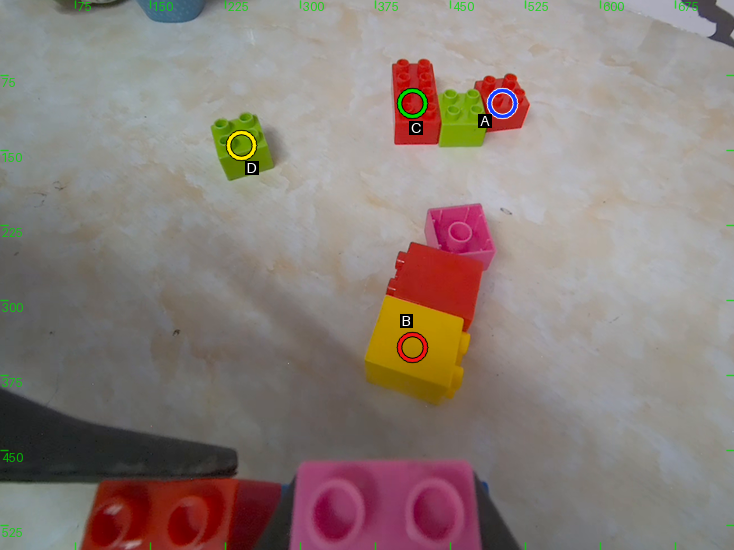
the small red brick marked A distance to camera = 27.0 centimeters.
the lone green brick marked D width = 3.1 centimeters.
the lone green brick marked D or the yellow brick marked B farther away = The lone green brick.
